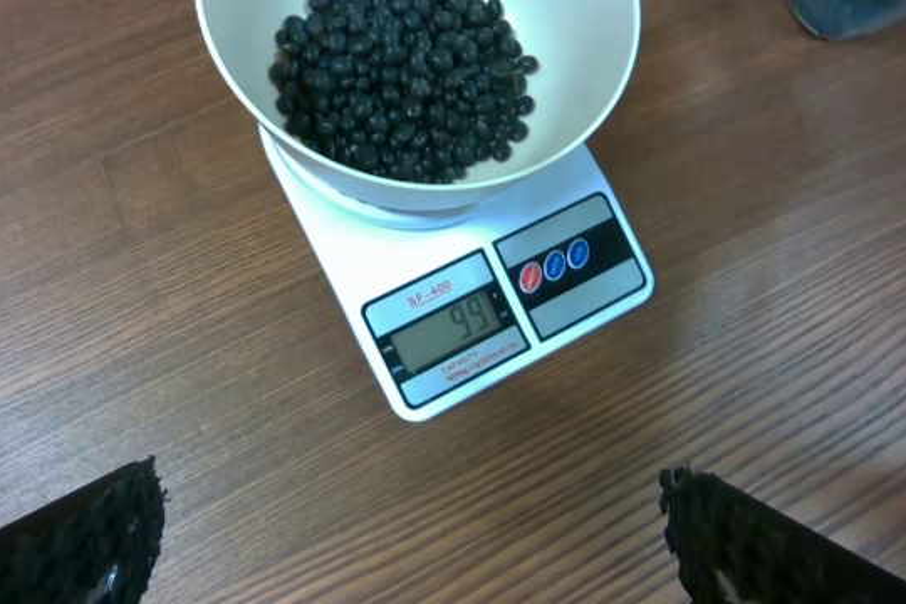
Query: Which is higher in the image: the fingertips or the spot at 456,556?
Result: The fingertips.
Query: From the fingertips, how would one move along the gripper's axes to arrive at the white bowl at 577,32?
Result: 68 mm right, 74 mm up, 200 mm forward.
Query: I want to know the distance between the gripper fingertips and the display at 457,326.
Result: Approx. 171 mm.
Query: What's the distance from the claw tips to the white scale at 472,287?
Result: Approx. 177 mm.
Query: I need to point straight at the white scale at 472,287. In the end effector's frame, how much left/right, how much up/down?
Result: 22 mm right, 38 mm down.
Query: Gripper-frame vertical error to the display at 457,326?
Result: 54 mm down.
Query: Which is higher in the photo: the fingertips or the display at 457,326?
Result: The display at 457,326.
